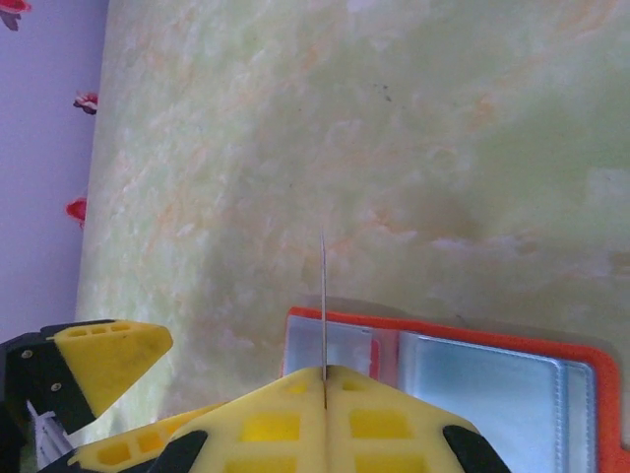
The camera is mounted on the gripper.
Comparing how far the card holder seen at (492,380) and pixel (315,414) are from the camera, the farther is the card holder seen at (492,380).
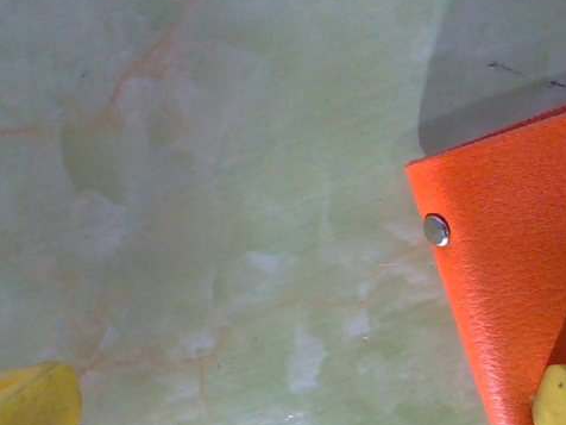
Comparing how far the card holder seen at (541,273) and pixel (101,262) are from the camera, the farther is pixel (101,262).
